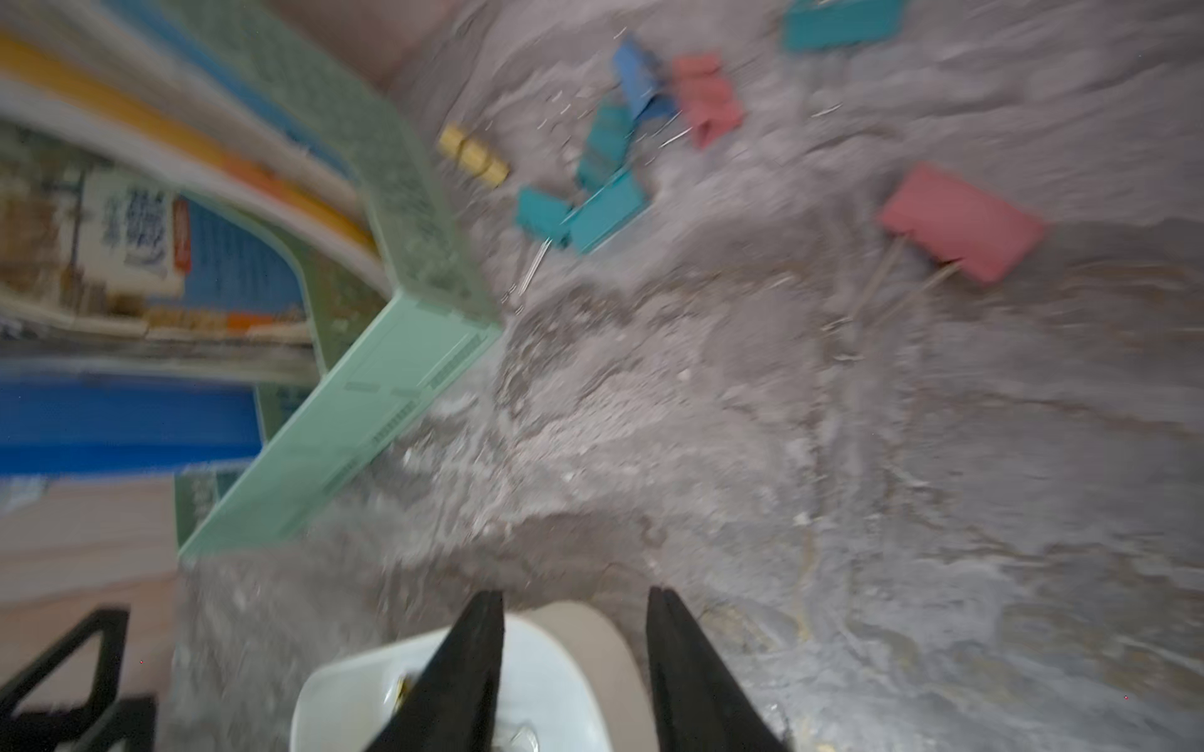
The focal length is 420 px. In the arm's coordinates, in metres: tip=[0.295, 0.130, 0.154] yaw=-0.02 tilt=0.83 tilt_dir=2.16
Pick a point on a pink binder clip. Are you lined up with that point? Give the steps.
Pink binder clip: at (961, 221)
Spot straight below the gripper: (732, 526)
Gap right in the picture ≈ 0.102 m
Gap up in the picture ≈ 0.123 m
Picture right, in the arm's axes = (cos(yaw), sin(yaw)) = (cos(-0.02), sin(-0.02)) = (1.000, -0.020)
Picture up, in the arm's axes = (-sin(yaw), cos(yaw)) = (0.020, 1.000)
Move = gap right · picture right + gap up · picture up = 0.102 · (1.000, -0.020) + 0.123 · (0.020, 1.000) = (0.104, 0.121) m
Goal = tip + move = (0.295, 0.130) + (0.104, 0.121) = (0.399, 0.251) m
Length of the move = √(0.104² + 0.121²) = 0.160 m
Lined up (within 0.02 m)? 0.160 ≥ 0.02, so no
